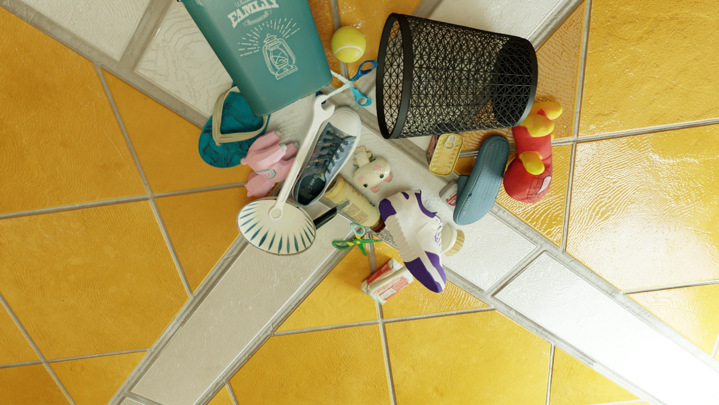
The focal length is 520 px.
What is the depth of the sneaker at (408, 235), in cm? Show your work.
Edge pixels: (396, 193), (442, 290)
Real size across the line of sight ≈ 24.2 cm
Size in pixels = sqrt((442 - 396)^2 + (290 - 193)^2) = 107 px
Distance from the camera = focal length * real size / size in pixels = 520 * 24.2 / 107 = 117.6 cm
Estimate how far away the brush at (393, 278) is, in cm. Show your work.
Edge pixels: (369, 295), (461, 231)
Real size across the line of sight ≈ 26.7 cm
Size in pixels = sqrt((461 - 369)^2 + (295 - 231)^2) = 112 px
Distance from the camera = focal length * real size / size in pixels = 520 * 26.7 / 112 = 124.0 cm
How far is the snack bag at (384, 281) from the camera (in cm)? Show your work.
Edge pixels: (369, 296), (404, 267)
Real size across the line of sight ≈ 11.5 cm
Size in pixels = sqrt((404 - 369)^2 + (296 - 267)^2) = 45 px
Distance from the camera = focal length * real size / size in pixels = 520 * 11.5 / 45 = 132.9 cm
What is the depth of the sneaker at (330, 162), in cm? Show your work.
Edge pixels: (353, 109), (301, 206)
Real size across the line of sight ≈ 22.7 cm
Size in pixels = sqrt((353 - 301)^2 + (206 - 109)^2) = 110 px
Distance from the camera = focal length * real size / size in pixels = 520 * 22.7 / 110 = 107.3 cm
